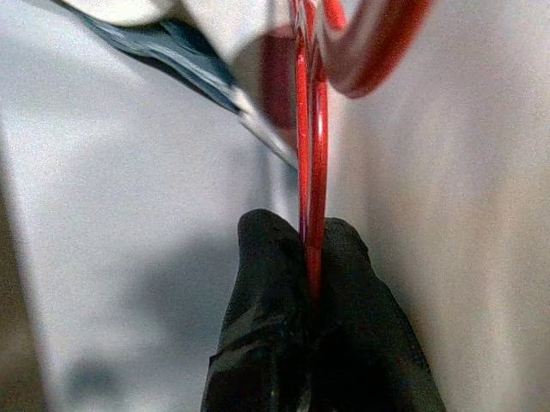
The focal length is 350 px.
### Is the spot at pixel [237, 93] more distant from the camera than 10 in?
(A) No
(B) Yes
A

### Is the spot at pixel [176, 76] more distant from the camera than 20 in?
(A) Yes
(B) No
B

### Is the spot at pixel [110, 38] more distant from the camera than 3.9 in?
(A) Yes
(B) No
A

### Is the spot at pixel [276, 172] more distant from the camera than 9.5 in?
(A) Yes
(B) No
B

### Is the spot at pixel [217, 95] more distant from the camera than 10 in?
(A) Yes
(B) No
B

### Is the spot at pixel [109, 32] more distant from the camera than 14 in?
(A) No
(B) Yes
A

